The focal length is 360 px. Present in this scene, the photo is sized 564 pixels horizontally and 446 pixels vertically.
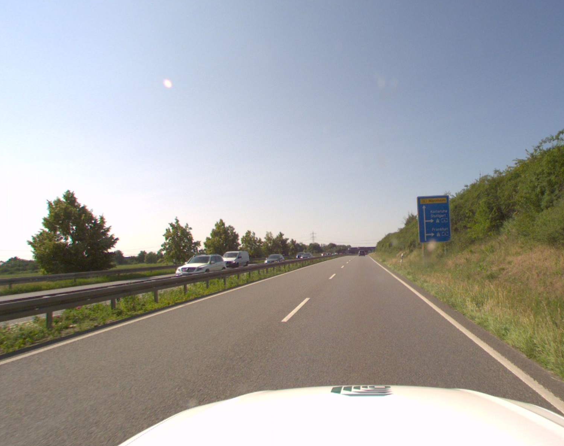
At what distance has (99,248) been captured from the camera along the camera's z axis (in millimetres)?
30926

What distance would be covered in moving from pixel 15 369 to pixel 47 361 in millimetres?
340

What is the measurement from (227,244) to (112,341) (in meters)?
51.9

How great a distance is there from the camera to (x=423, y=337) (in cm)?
569

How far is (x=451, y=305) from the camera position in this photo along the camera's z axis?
8659 mm

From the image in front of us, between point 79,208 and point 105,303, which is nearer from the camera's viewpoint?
point 105,303

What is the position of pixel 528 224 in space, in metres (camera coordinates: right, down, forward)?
(10.57, 0.02, 13.89)

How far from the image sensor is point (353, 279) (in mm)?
18319

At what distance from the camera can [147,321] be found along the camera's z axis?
348 inches

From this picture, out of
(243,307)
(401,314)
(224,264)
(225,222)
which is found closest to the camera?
(401,314)

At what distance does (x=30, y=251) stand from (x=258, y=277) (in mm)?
17874

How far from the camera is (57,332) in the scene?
8.18 meters

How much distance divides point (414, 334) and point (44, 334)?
7.22 m

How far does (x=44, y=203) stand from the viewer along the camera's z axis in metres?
31.5

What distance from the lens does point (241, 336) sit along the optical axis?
6.62 meters

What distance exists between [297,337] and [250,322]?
1.97 metres

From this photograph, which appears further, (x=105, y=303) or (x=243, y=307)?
(x=105, y=303)

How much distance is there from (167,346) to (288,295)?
22.0 ft

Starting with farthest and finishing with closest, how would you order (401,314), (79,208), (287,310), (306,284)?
(79,208) → (306,284) → (287,310) → (401,314)

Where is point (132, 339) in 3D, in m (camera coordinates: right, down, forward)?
(-2.59, 2.09, 7.15)

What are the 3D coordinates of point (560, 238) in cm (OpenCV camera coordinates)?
(946, 50, 1078)

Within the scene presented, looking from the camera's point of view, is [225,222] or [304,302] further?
[225,222]

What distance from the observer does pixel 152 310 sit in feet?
36.3
